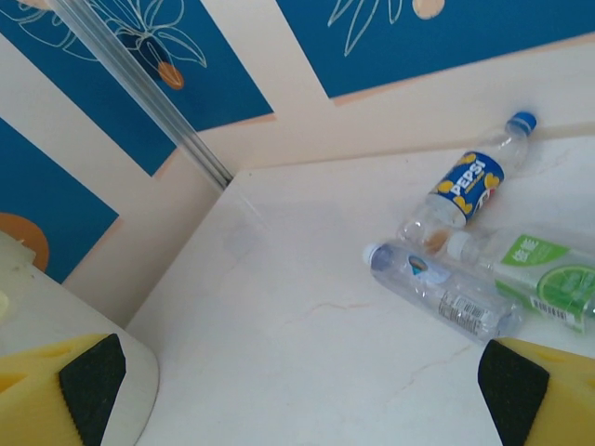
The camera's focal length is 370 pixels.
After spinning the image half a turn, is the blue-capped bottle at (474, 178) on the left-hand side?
yes
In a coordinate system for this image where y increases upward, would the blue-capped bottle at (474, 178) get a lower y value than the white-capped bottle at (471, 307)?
no
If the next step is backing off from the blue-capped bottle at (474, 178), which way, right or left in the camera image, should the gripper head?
left
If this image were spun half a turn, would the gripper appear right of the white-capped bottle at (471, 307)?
yes
